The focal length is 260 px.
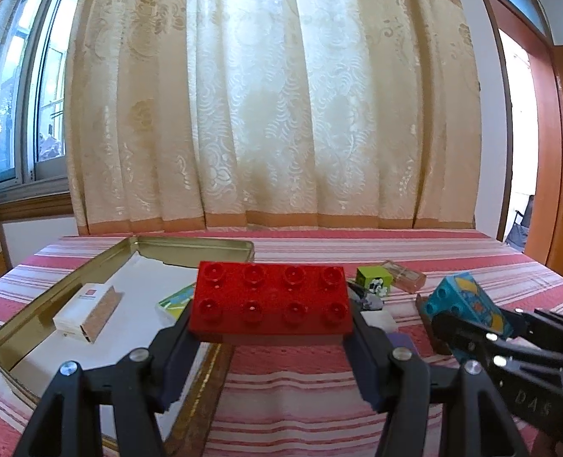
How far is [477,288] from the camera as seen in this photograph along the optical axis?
0.463 feet

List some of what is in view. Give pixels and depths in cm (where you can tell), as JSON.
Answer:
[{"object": "green printed card", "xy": [174, 306], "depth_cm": 21.9}, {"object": "red studded brick", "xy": [270, 306], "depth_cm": 9.2}, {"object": "gold tin", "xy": [44, 300]}, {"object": "white block", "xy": [378, 322]}]

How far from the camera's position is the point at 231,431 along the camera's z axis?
0.426ft

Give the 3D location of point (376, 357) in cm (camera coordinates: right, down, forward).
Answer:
(3.1, 4.2, 7.2)

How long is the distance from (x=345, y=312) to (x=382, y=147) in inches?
21.35

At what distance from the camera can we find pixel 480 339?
0.10 meters

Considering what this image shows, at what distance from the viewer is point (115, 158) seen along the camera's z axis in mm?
450

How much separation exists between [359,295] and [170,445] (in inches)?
8.66

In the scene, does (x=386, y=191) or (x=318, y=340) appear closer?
(x=318, y=340)

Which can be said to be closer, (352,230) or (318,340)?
(318,340)

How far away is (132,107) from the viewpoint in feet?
1.39

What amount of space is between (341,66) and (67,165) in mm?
653

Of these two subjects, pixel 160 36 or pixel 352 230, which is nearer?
pixel 160 36

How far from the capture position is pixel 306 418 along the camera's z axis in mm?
143

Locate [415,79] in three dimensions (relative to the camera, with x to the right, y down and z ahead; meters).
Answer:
(0.318, -0.351, 0.470)

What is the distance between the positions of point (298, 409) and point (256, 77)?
0.55 meters

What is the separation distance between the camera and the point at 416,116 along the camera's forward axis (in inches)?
19.83

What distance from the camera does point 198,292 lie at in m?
0.09
